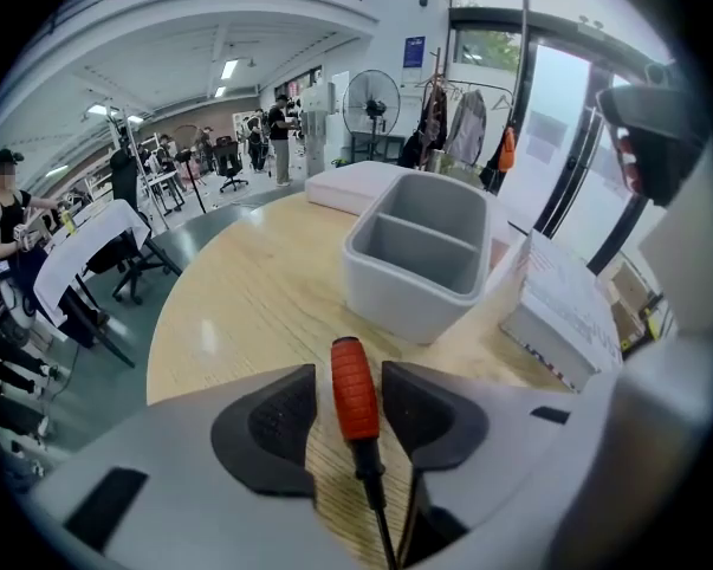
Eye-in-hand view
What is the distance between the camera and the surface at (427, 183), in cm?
15.4cm
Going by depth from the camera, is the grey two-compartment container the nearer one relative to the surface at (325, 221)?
yes
